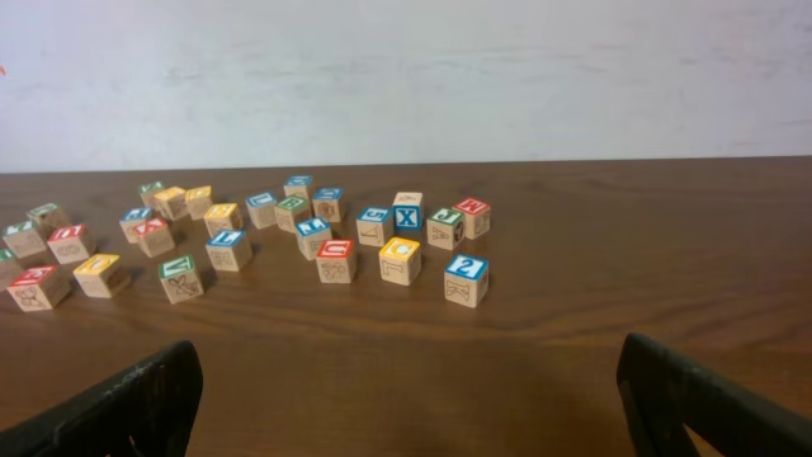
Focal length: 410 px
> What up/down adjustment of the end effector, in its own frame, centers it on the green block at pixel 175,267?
down: 120 mm
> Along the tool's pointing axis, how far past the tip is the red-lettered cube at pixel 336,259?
256 mm
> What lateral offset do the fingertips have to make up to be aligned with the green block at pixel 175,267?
left: 210 mm
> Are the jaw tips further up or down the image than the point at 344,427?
up
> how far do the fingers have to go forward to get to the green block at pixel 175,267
255 mm
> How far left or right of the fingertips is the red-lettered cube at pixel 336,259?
left: 61 mm
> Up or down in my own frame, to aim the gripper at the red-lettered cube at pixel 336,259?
down
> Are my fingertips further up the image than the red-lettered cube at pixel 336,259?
no
